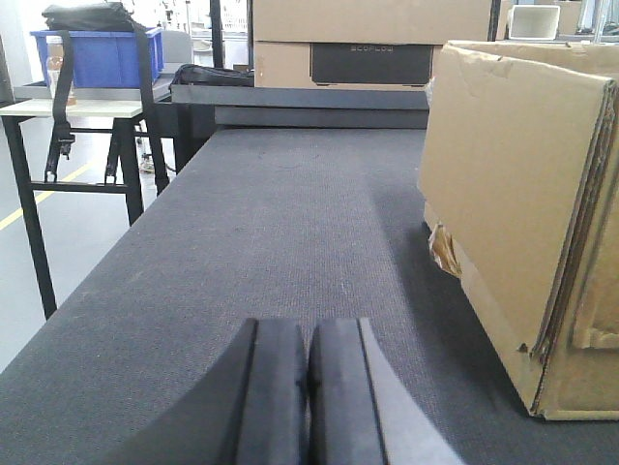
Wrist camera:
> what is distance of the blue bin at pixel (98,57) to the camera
Approx. 1330 mm
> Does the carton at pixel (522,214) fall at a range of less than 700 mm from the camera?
Yes
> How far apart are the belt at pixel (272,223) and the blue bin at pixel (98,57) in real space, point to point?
Approx. 1030 mm
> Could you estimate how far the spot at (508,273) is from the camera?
Approx. 312 mm
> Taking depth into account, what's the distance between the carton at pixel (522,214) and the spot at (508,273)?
Approx. 43 mm
